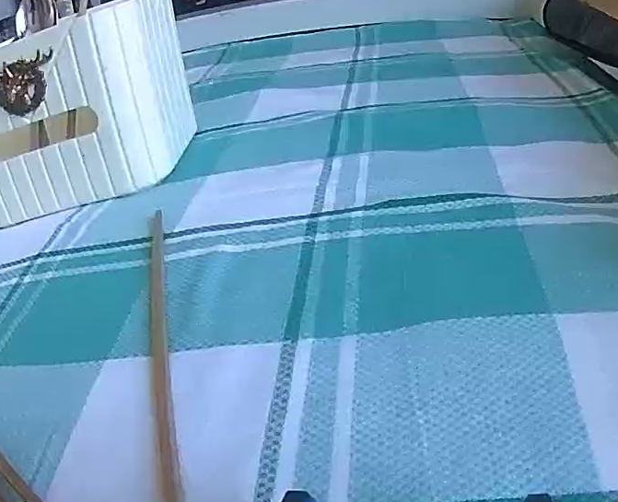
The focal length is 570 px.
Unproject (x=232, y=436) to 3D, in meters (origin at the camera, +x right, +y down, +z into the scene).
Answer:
(-0.026, 0.059, 0.178)

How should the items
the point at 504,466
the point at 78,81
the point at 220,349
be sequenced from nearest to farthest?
the point at 504,466
the point at 220,349
the point at 78,81

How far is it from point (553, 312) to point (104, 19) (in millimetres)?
299

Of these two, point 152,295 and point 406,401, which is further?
point 152,295

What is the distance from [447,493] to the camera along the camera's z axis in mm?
143

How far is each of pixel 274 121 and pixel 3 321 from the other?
25.6 centimetres

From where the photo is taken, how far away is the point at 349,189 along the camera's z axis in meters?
0.32

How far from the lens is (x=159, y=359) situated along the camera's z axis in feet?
0.71

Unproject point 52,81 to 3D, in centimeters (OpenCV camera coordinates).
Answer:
(-16.7, -11.3, 32.8)

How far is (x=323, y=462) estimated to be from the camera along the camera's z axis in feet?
0.53

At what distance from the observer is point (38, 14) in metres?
0.41

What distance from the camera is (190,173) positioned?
0.38 meters

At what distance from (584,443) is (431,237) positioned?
5.11 inches

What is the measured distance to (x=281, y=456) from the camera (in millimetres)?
167

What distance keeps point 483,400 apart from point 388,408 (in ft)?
0.10

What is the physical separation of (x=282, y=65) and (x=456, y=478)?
542 mm

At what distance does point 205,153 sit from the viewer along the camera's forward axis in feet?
1.34

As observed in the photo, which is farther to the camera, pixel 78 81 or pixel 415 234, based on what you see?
pixel 78 81

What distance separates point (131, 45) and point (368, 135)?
17.0 cm

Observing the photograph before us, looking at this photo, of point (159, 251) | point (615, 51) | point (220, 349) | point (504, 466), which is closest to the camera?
point (504, 466)

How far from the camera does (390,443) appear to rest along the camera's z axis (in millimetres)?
163

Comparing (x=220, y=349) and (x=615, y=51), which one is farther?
(x=615, y=51)

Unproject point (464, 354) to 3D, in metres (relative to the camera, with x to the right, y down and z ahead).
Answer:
(0.054, 0.035, 0.189)
